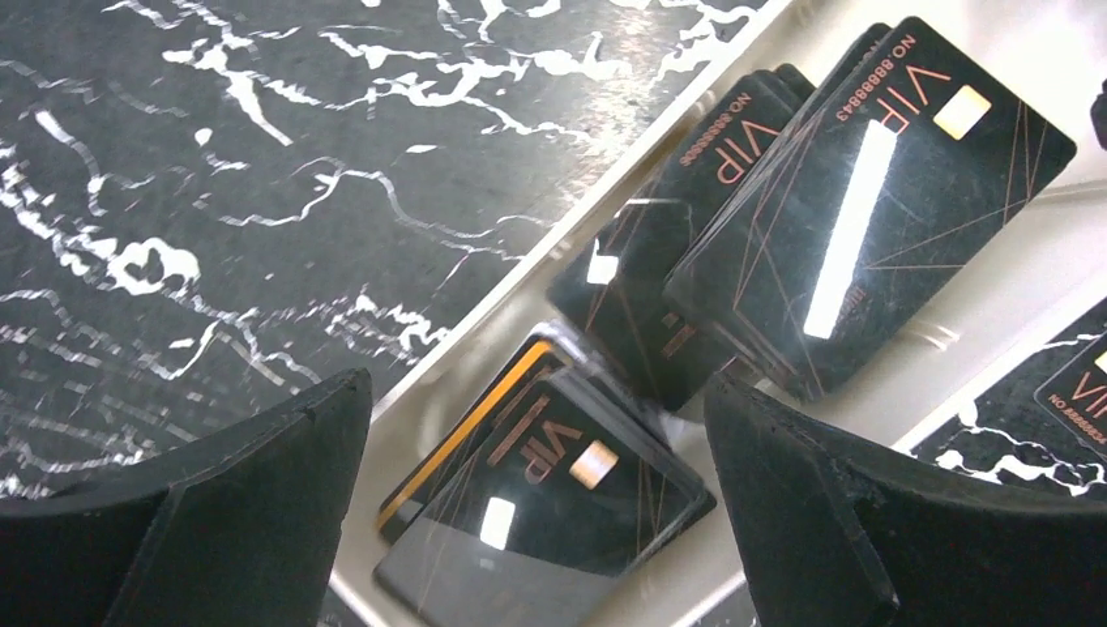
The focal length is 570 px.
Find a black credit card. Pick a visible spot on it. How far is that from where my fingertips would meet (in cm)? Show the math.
Where the fingertips would meet: at (534, 386), depth: about 14.9 cm
Black credit card: at (920, 157), depth: about 14.2 cm
Forward = object depth - fingertip depth = 14.2 - 14.9 = -0.7 cm
Right of the fingertips: about 9.8 cm
Down from the fingertips: about -5.9 cm
Distance = sqrt(forward^2 + right^2 + down^2) = sqrt((-0.7)^2 + 9.8^2 + (-5.9)^2) = 11.5 cm
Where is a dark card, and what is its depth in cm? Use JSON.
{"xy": [605, 293], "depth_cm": 16.6}
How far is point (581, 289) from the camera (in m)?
0.17
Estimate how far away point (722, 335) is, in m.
0.16
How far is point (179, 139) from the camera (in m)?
0.23
